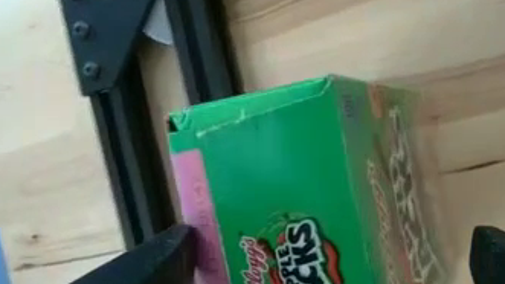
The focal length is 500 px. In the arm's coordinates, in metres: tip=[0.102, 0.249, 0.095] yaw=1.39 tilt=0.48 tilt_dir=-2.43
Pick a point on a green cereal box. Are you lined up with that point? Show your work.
Green cereal box: pixel (307, 188)
Where the gripper would land: (340, 250)
Offset right in the image: about -0.003 m
Offset up in the image: about 0.016 m
Image right, in the arm's axes = (cos(yaw), sin(yaw)) = (cos(1.39), sin(1.39)) = (0.180, 0.984)
Image up, in the arm's axes = (-sin(yaw), cos(yaw)) = (-0.984, 0.180)
Move = offset right * image right + offset up * image up = -0.003 * (0.180, 0.984) + 0.016 * (-0.984, 0.180) = (-0.016, 0.000) m
Target = tip + move = (0.102, 0.249) + (-0.016, 0.000) = (0.086, 0.249) m
Distance to move = sqrt((-0.016)^2 + 0.000^2) = 0.016 m
Lined up (within 0.02 m)? 0.016 < 0.02, so yes
